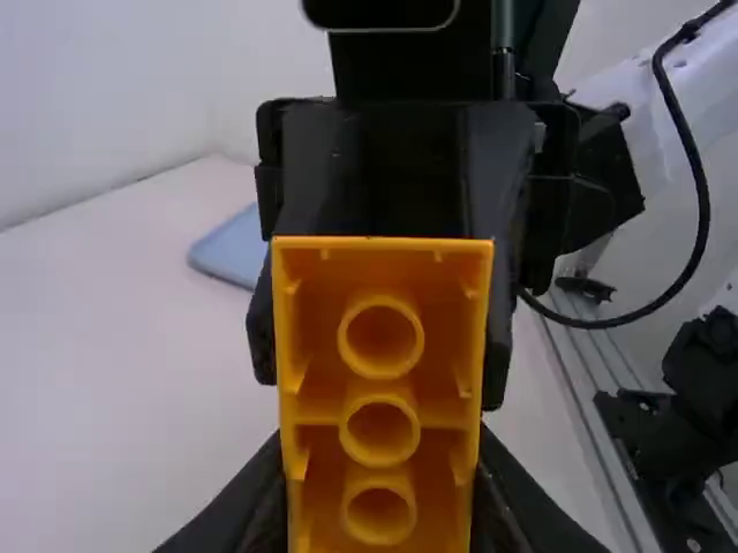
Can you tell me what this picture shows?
An orange-yellow toy building block with round tubes inside is held up close to the camera, with black robot parts behind it and a pale surface with a flat light-blue object in the background.
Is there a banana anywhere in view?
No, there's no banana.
In this picture, how far from the camera is the block seen at 383,398?
Approximately 7.5 cm.
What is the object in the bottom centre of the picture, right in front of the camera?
It is an orange-yellow plastic toy building block, seen from its hollow underside.
How much distance separates the camera from the spot at pixel 490,510?
Approximately 6.5 cm.
